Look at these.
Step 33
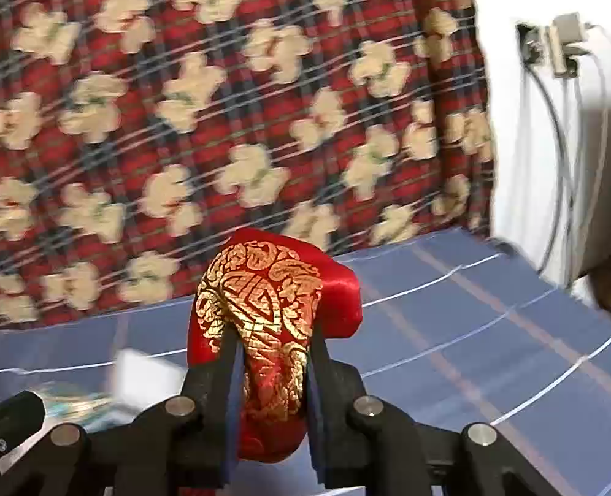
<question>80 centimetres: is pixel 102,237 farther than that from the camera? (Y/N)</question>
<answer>N</answer>
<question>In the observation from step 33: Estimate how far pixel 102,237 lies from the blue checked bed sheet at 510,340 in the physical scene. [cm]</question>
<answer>Estimated: 43 centimetres.</answer>
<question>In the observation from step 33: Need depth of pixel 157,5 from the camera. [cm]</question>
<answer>It's roughly 31 centimetres from the lens.</answer>
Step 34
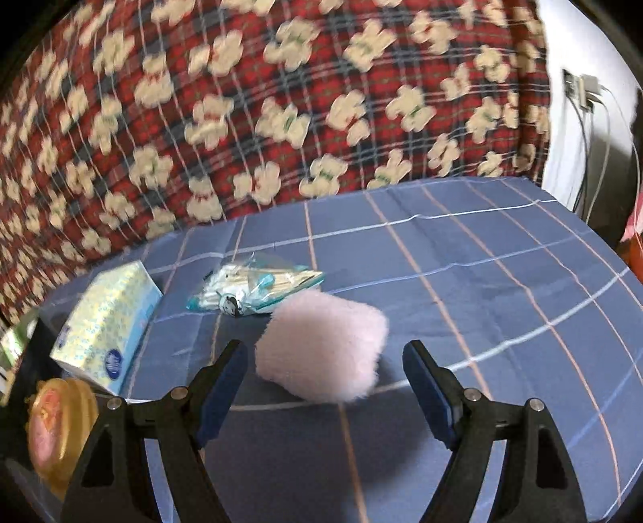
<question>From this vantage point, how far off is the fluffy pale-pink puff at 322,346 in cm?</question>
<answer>Approximately 13 centimetres.</answer>
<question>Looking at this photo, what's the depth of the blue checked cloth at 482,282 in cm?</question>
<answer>It's roughly 19 centimetres from the lens.</answer>
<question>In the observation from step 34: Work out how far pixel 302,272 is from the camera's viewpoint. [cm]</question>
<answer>19 centimetres or so.</answer>
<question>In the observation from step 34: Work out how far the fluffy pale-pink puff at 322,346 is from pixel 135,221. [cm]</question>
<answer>Just about 38 centimetres.</answer>
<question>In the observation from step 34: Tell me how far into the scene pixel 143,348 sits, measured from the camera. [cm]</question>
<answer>18 centimetres, roughly.</answer>
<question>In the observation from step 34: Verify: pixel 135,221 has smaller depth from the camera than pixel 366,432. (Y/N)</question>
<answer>N</answer>
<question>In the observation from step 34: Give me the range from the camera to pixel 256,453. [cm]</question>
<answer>11 centimetres from the camera.</answer>
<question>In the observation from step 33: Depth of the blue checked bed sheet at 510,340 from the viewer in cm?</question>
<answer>Approximately 28 centimetres.</answer>
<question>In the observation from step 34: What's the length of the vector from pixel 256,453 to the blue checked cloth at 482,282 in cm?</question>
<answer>Straight line: 22 centimetres.</answer>
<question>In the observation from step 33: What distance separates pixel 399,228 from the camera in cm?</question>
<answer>I'd say 50 centimetres.</answer>
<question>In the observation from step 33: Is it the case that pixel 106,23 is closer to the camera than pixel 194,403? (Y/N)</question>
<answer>N</answer>
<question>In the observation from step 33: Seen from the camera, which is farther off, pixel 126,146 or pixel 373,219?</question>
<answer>Pixel 373,219 is farther.</answer>
